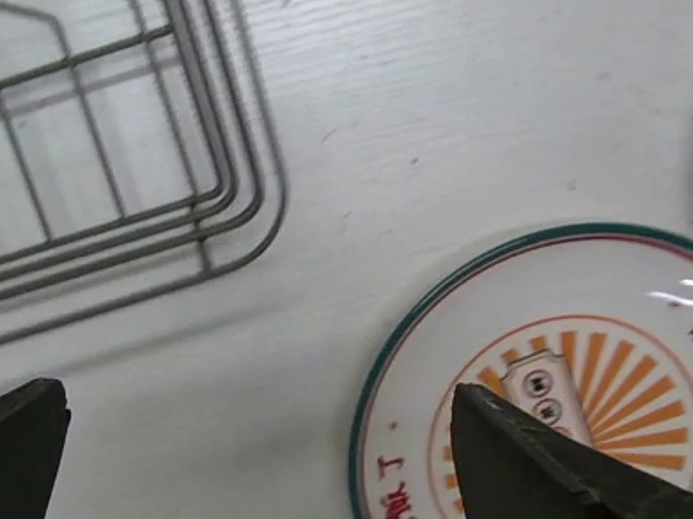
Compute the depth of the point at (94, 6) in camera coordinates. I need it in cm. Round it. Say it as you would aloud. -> twenty-seven centimetres
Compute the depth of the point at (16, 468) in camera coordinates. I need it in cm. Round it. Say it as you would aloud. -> twelve centimetres
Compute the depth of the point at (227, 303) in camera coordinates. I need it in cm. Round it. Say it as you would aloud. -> twenty-nine centimetres
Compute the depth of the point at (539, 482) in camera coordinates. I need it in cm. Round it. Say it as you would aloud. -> ten centimetres
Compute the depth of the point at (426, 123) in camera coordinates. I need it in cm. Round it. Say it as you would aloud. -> twenty-nine centimetres
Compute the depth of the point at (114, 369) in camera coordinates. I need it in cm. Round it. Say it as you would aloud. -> twenty-nine centimetres
